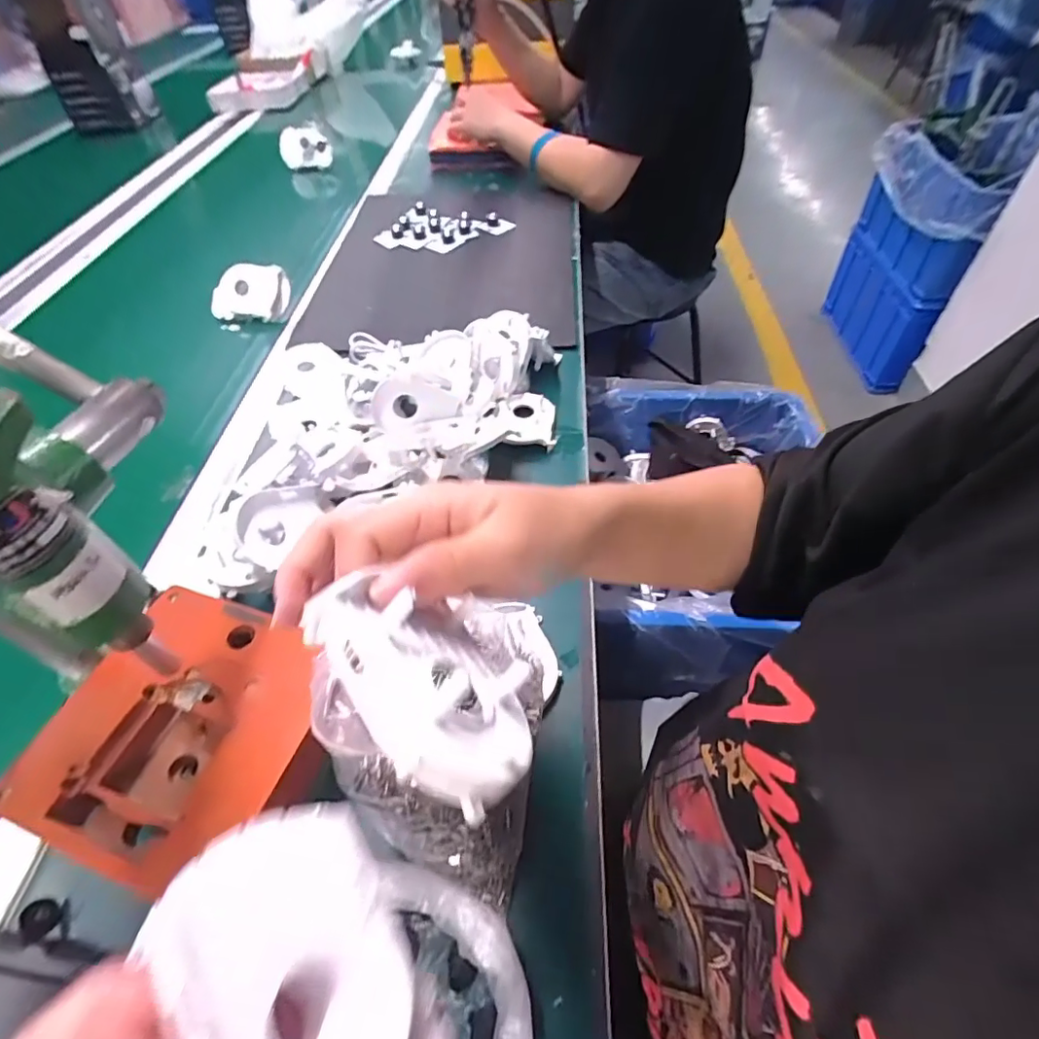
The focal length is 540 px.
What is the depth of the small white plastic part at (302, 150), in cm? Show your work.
Opposite edges: (279, 148), (333, 148)
Physical span ~ 10.7 cm
Span in the image = 333 - 279 = 54 px
Depth = focal length * physical span / span in the image = 540 * 10.7 / 54 = 107.0 cm
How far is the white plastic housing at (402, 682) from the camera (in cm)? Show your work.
Opposite edges: (304, 609), (529, 768)
Physical span ~ 9.2 cm
Span in the image = sqrt((529 - 304)**2 + (768 - 609)**2) = 276 px
Depth = focal length * physical span / span in the image = 540 * 9.2 / 276 = 18.0 cm
